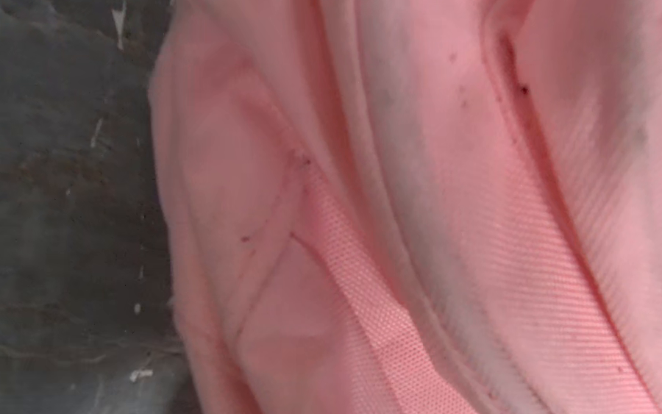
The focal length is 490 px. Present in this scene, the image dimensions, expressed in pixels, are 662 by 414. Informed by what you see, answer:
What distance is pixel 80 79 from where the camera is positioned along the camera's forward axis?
0.344 ft

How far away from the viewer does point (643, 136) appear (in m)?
0.07

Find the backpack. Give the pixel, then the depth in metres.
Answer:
(624, 197), 0.069 metres

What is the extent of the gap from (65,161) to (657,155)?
10.6 cm

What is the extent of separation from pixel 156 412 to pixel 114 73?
0.226ft

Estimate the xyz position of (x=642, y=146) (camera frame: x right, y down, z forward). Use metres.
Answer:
(0.045, -0.008, 0.068)

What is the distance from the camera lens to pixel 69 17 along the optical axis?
4.09 inches

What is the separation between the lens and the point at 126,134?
0.11 m

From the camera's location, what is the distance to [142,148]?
0.11 metres

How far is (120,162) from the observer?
108 mm

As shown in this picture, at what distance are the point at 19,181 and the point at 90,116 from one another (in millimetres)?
18

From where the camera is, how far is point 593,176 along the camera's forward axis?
69 millimetres

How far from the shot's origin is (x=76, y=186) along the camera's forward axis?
105mm

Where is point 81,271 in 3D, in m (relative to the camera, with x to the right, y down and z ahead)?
(-0.051, 0.013, 0.106)
